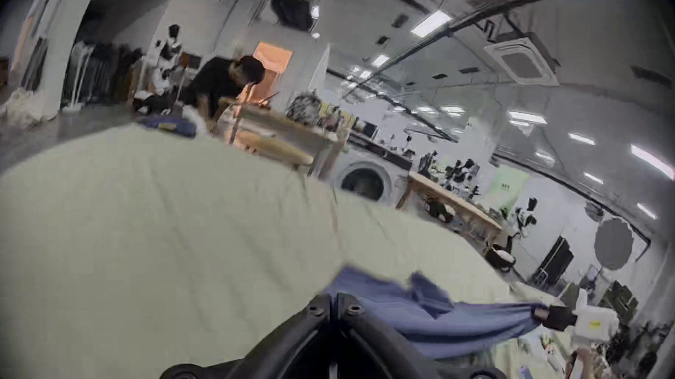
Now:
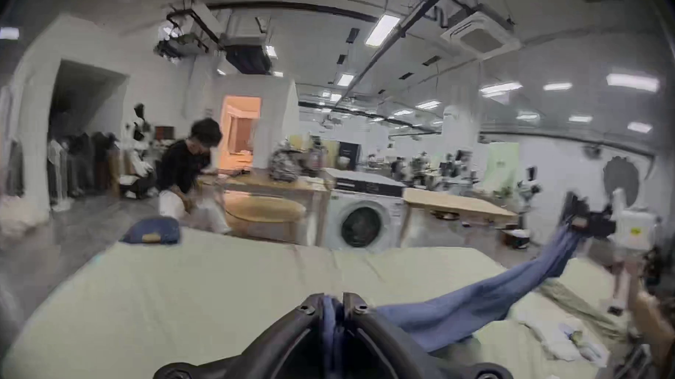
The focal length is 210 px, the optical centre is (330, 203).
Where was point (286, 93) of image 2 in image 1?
[319, 55]
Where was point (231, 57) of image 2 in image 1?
[275, 6]
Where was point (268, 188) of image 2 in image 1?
[283, 126]
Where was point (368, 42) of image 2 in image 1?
[413, 31]
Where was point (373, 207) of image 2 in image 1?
[378, 172]
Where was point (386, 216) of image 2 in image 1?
[388, 185]
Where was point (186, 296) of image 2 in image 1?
[190, 171]
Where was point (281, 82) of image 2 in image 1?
[316, 43]
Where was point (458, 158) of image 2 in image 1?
[467, 166]
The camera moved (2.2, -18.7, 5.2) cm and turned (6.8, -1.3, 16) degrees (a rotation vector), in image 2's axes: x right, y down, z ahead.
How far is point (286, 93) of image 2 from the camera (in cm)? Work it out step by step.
Match in image 1: (319, 55)
Lens distortion: too large to triangulate
Depth by eye ≈ 573.0 cm
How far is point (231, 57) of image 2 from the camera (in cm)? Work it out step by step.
Match in image 1: (275, 6)
Lens distortion: too large to triangulate
Depth by eye ≈ 412.0 cm
